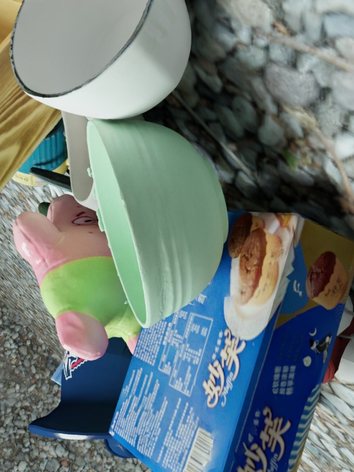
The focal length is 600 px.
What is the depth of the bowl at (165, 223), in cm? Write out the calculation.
Edge pixels: (90, 119), (157, 322)
True span ~ 15.3 cm
Span in the image = sqrt((157 - 90)**2 + (322 - 119)**2) = 214 px
Distance from the camera = focal length * true span / span in the image = 600 * 15.3 / 214 = 42.9 cm
